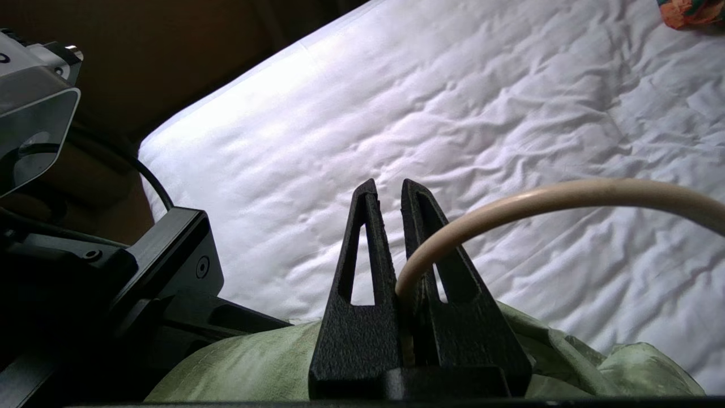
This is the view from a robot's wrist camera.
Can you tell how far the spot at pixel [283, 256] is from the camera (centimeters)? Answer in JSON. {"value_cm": 54.3}
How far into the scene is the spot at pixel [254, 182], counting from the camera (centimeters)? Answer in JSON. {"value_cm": 60.1}
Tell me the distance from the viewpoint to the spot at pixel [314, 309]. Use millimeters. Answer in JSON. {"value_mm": 506}
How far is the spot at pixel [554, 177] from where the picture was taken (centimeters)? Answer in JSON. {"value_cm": 52.9}
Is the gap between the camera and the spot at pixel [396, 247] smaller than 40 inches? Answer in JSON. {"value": true}
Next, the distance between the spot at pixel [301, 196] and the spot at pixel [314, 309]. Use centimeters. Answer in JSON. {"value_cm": 17.6}
